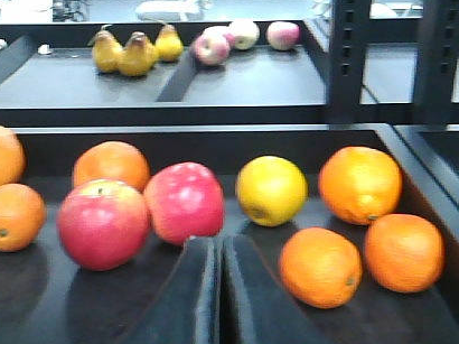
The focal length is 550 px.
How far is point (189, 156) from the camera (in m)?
0.81
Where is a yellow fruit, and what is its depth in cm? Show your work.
Location: (270, 185)
Edge pixels: (256, 158), (287, 220)
Size in the image = sqrt((287 - 256)**2 + (220 - 158)**2) = 69 px
Actual size ~ 8.2 cm
Distance = focal length * actual size / size in the image = 550 * 8.2 / 69 = 65.4 cm
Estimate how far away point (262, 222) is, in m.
0.67
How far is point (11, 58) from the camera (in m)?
1.39
